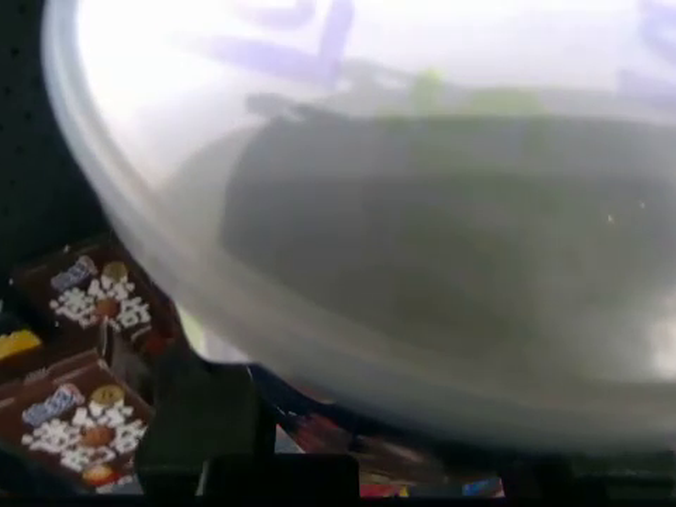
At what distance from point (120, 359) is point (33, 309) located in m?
0.14

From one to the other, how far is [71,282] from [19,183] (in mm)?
112

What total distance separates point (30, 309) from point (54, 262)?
0.09 metres

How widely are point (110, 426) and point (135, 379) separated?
38 mm

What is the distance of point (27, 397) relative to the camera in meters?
0.29

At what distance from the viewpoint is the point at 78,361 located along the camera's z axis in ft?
0.95

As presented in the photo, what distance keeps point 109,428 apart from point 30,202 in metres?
0.24

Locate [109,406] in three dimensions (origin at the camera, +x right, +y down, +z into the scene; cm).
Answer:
(-15.4, 10.3, 31.0)

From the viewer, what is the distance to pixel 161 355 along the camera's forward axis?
0.47 metres

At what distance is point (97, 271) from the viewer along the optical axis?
39.1 cm

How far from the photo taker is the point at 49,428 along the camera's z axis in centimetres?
30.7

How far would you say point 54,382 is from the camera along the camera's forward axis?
0.934ft

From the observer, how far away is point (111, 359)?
0.30 m

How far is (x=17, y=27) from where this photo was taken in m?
0.35

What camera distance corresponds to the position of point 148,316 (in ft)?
1.44

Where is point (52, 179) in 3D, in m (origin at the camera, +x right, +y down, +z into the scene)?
(-0.262, -0.068, 0.426)

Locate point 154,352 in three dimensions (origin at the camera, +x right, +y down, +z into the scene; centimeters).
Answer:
(-18.5, 10.0, 46.7)
